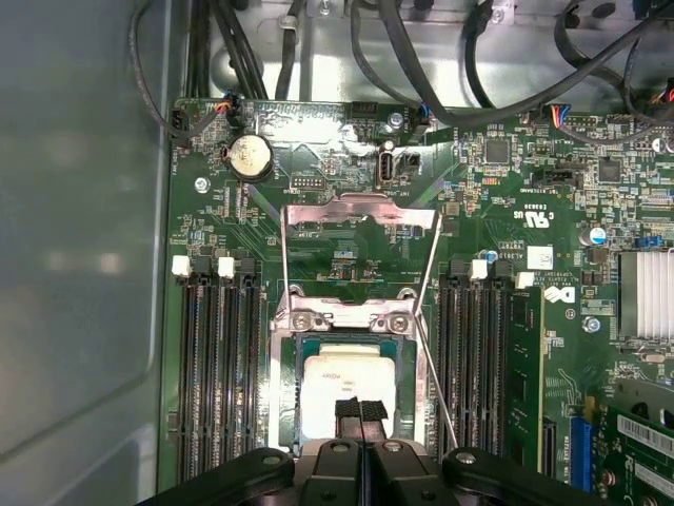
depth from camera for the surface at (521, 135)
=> 213 millimetres
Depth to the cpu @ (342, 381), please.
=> 197 millimetres
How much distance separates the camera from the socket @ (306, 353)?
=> 200 millimetres
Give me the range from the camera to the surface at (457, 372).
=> 205 millimetres
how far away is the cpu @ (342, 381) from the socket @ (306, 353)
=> 21 millimetres
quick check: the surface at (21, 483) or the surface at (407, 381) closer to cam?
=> the surface at (21, 483)
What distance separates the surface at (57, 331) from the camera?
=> 128 millimetres
